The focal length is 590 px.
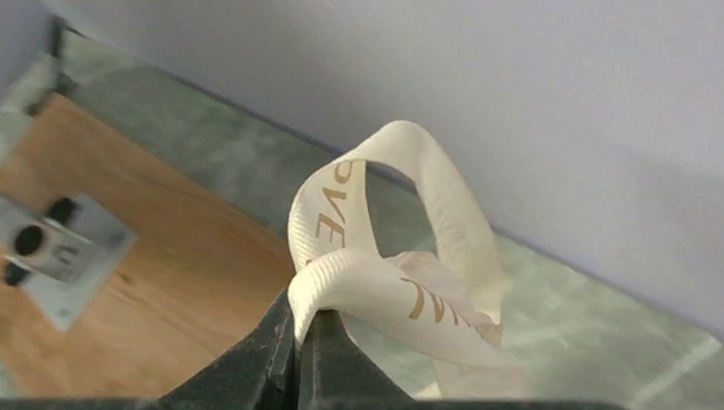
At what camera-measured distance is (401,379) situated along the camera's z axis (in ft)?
1.121

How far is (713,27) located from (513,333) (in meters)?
0.211

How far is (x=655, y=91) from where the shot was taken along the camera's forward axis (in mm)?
185

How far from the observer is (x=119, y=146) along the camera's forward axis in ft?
1.781

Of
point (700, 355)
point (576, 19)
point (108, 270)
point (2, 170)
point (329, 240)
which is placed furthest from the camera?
point (2, 170)

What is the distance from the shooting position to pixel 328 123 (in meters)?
0.410

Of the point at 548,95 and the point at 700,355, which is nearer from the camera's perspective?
the point at 548,95

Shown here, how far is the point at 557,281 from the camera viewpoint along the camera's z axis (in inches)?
13.11

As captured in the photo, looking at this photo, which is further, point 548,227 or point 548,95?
point 548,227

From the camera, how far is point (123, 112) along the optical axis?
23.23 inches

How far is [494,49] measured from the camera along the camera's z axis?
22.0 centimetres

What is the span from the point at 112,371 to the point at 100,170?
0.205 meters

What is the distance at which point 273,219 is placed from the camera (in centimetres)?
43.8

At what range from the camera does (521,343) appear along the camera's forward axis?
32.4 cm

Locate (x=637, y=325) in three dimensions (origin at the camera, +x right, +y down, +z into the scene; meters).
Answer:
(0.141, 0.062, 0.305)

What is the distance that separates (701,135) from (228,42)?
30.4cm

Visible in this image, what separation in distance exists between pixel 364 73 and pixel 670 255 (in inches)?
6.63

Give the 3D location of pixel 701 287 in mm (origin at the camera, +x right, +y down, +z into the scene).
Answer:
(152, 37, 269)

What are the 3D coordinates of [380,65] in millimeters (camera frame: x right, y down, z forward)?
(9, -68, 289)

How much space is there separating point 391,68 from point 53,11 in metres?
0.638

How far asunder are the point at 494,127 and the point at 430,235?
12.1cm

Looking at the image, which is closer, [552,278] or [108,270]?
[552,278]

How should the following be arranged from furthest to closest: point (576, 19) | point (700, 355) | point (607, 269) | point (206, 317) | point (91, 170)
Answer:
point (91, 170)
point (206, 317)
point (607, 269)
point (700, 355)
point (576, 19)
